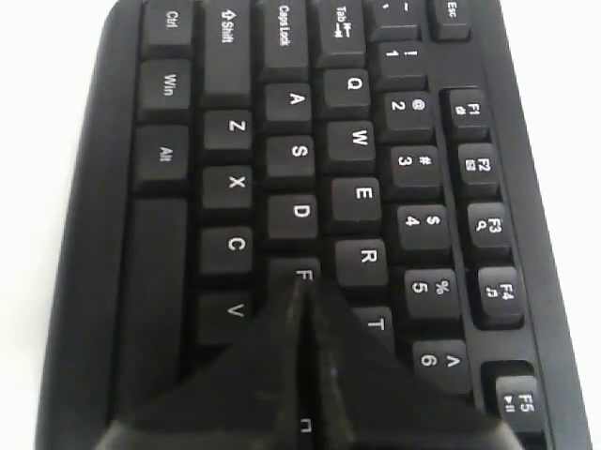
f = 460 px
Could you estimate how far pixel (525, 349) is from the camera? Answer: 0.129 m
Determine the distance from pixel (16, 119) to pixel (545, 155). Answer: 0.184 m
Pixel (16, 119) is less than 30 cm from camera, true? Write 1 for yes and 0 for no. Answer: 1
